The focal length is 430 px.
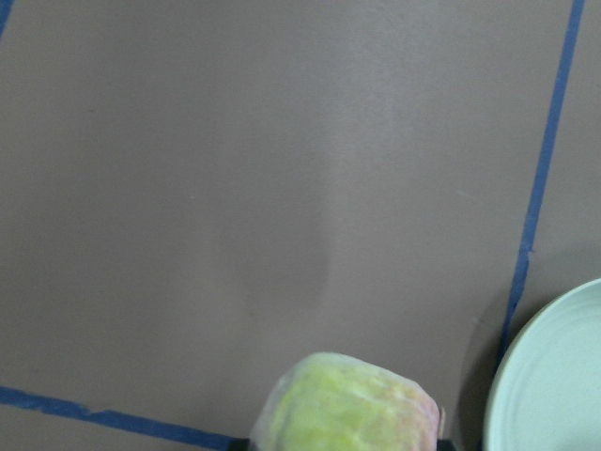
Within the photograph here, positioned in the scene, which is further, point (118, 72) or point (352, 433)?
point (118, 72)

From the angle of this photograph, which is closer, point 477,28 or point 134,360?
point 134,360

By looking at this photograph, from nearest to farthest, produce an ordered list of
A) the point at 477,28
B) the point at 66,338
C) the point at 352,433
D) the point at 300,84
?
the point at 352,433 < the point at 66,338 < the point at 300,84 < the point at 477,28

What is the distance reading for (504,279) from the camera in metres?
0.322

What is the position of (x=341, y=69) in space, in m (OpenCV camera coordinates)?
(0.029, -0.114, 0.319)

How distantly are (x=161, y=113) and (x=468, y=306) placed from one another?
0.258 meters

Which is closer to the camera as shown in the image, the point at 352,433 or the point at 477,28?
the point at 352,433

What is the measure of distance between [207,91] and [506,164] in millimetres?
229

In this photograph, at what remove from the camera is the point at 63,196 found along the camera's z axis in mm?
285

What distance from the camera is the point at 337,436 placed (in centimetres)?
16.8

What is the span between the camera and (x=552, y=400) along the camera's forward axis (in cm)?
31.0

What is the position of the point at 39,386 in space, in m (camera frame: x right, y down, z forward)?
(-0.165, 0.103, 0.273)

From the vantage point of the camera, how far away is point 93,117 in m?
0.292

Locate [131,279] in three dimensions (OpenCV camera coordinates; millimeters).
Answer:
(-112, 37, 286)

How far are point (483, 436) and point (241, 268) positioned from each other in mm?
195

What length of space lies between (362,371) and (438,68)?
9.61 inches

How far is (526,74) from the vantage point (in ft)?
1.119

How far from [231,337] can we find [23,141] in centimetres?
18.8

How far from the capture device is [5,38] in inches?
11.34

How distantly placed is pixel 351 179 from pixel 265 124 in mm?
73

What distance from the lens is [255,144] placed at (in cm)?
30.5

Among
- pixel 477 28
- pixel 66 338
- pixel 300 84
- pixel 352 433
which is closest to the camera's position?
pixel 352 433

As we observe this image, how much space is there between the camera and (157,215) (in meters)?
0.292
